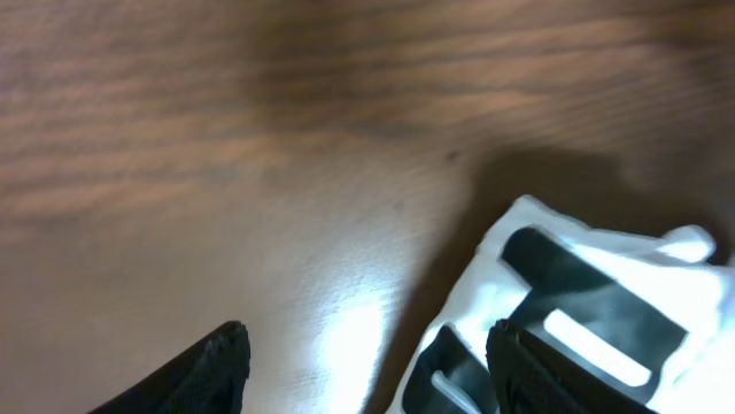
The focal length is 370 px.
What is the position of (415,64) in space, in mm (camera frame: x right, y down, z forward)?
(22, -72, 187)

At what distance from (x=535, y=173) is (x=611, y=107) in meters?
0.054

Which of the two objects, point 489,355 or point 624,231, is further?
point 624,231

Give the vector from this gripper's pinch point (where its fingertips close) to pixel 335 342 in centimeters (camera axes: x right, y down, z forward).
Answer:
(-1.8, 3.9, 10.7)

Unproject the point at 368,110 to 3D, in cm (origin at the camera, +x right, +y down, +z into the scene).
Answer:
(-0.2, -4.9, 18.8)

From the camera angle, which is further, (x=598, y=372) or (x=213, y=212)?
(x=213, y=212)

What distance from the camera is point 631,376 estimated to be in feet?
0.454

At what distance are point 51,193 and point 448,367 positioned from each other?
20.8cm

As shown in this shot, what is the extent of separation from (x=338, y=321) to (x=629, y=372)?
0.429 ft

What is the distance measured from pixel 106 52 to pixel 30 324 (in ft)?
0.470

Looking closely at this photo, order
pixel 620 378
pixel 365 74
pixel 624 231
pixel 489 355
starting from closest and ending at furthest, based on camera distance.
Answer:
pixel 489 355
pixel 620 378
pixel 365 74
pixel 624 231

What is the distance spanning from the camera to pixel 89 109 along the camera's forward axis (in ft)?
0.587

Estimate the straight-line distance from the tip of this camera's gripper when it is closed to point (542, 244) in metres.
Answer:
0.092

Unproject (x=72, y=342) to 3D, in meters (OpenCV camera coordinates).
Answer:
(-0.156, 0.070, 0.192)

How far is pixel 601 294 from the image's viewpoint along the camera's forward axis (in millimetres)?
140

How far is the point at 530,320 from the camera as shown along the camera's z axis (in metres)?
0.146

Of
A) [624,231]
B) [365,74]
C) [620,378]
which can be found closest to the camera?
[620,378]

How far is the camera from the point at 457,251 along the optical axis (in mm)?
201

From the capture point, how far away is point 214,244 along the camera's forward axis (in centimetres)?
19.1

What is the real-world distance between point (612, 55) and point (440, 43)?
0.303ft

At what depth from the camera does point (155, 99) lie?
181 mm

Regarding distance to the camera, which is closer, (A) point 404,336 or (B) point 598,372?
(B) point 598,372

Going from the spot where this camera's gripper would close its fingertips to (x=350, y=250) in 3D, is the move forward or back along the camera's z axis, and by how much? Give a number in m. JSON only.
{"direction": "forward", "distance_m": 0.101}

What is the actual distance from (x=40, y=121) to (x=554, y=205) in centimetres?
26.3

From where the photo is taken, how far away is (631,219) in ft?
0.677

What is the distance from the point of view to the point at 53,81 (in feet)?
0.578

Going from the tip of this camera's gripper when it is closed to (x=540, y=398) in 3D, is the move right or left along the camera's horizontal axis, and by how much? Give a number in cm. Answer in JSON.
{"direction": "right", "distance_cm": 3.3}
